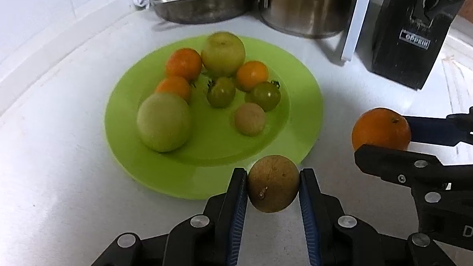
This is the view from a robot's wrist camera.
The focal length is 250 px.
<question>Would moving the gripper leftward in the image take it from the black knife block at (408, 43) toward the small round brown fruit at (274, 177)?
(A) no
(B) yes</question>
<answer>B</answer>
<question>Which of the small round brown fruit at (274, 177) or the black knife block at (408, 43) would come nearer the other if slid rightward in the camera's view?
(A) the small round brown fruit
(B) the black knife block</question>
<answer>A</answer>
